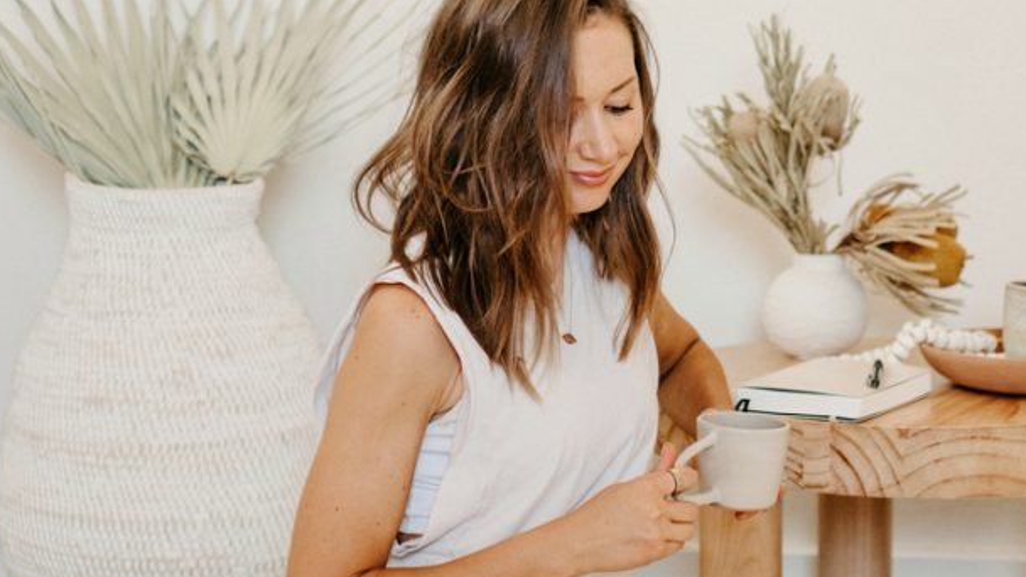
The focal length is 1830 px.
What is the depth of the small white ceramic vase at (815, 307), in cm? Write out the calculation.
Endpoints: (813, 254), (813, 359)
Actual size ≈ 14.6 cm
Size in pixels = 359 − 254 = 105 px
Depth = focal length × actual size ÷ size in pixels = 1830 × 14.6 ÷ 105 = 254.5 cm
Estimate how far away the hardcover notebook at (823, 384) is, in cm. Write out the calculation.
Endpoints: (737, 388), (934, 388)
Actual size ≈ 24.2 cm
Size in pixels = 934 − 737 = 197 px
Depth = focal length × actual size ÷ size in pixels = 1830 × 24.2 ÷ 197 = 224.8 cm
